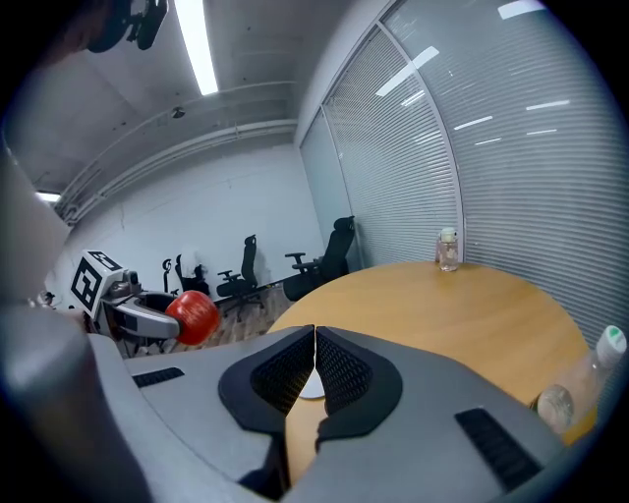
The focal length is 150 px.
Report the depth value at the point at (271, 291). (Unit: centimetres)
243.0 centimetres
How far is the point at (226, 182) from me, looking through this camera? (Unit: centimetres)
214.6 centimetres
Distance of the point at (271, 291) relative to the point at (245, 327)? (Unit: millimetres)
899 millimetres
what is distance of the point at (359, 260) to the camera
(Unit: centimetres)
163.3 centimetres
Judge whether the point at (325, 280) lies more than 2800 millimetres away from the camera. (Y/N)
N
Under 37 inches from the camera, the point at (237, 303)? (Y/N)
N
